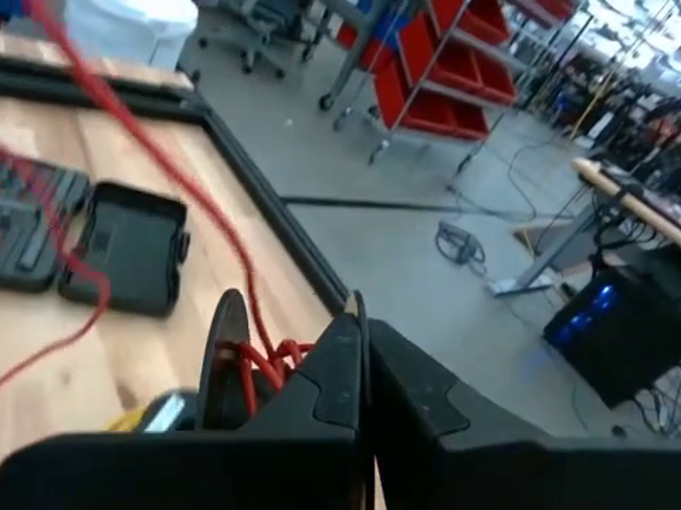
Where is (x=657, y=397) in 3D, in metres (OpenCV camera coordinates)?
(1.542, 0.695, 2.289)

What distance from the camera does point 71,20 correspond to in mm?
1425

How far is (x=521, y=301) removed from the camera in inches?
103.23

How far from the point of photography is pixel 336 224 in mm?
2295

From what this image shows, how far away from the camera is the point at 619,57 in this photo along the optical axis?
16.447 ft

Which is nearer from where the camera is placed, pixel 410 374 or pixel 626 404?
pixel 410 374

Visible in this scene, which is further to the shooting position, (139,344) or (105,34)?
(105,34)

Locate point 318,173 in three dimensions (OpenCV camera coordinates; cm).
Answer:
(-12.9, -46.7, 263.3)

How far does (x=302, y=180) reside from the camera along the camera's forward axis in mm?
2468

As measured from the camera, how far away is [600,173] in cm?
209.9

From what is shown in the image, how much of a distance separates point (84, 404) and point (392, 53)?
3275mm

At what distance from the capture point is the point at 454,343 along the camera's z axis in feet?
6.58

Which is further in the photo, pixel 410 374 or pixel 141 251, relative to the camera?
pixel 141 251

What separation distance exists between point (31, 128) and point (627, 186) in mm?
2226

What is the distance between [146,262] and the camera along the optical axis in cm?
41.0

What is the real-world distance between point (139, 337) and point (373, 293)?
1664mm

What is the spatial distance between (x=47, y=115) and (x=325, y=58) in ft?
14.54

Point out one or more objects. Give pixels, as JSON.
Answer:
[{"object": "strand", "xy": [169, 169]}]
